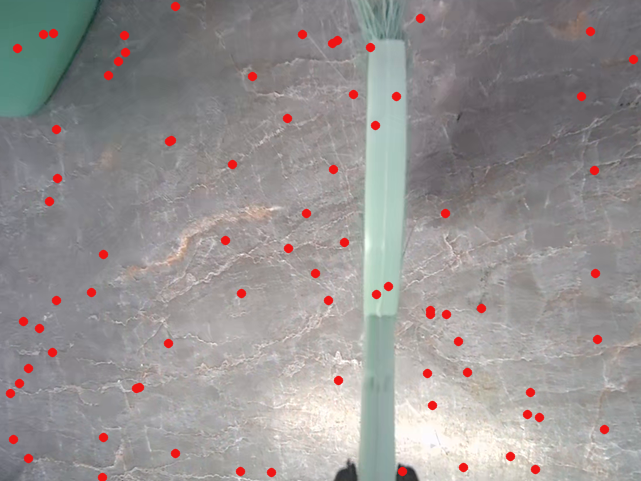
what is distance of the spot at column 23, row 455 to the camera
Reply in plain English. In camera coordinates, the spot at column 23, row 455 has a depth of 45.9 cm.
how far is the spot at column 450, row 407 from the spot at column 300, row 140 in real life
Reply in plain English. The vector from the spot at column 300, row 140 to the spot at column 450, row 407 has a length of 20.8 cm.
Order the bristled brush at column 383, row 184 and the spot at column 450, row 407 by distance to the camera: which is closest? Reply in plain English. Between the bristled brush at column 383, row 184 and the spot at column 450, row 407, the lens is nearest to the bristled brush at column 383, row 184.
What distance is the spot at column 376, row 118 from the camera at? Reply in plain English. The depth of the spot at column 376, row 118 is 9.9 cm.
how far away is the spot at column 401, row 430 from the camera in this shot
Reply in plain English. Along the camera's viewing axis, the spot at column 401, row 430 is 26.6 cm out.
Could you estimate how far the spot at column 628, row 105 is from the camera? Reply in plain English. From the lens, the spot at column 628, row 105 is about 20.8 cm away.
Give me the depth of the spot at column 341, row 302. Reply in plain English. Seen from the camera, the spot at column 341, row 302 lies at a depth of 28.8 cm.
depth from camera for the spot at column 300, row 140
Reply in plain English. The image puts the spot at column 300, row 140 at a depth of 30.4 cm.
